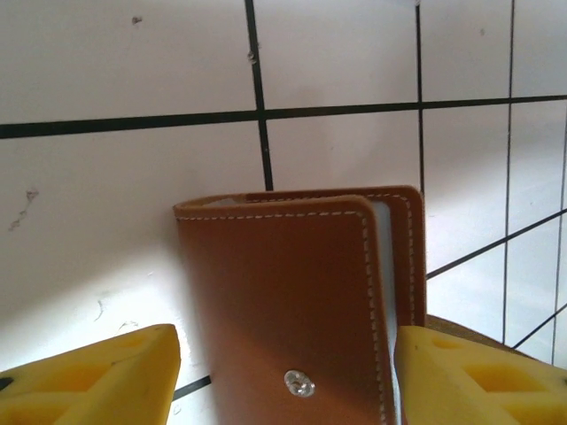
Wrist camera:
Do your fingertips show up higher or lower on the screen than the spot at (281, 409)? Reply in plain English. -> In the frame, the fingertips appear higher than the spot at (281, 409).
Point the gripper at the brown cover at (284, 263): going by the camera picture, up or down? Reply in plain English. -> That's a move up.
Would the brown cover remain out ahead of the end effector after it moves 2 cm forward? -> No.
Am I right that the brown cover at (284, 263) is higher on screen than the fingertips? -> Yes.
